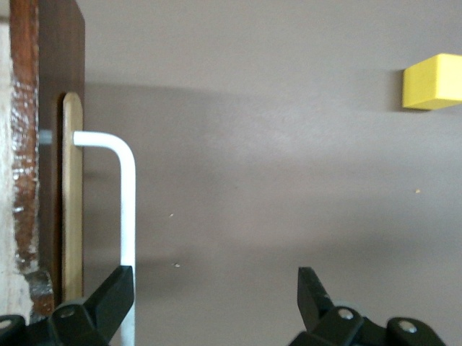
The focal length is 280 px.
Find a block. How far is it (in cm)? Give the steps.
Position in the image: (432, 82)
Edges: (432, 57), (432, 109)
Size in pixels = 109 - 57 = 52 px
Physical size: about 6.2 cm
Depth = focal length * physical size / size in pixels = 280 * 6.2 / 52 = 33.4 cm
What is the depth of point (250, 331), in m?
0.317
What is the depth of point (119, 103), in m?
0.286
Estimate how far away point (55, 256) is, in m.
0.125
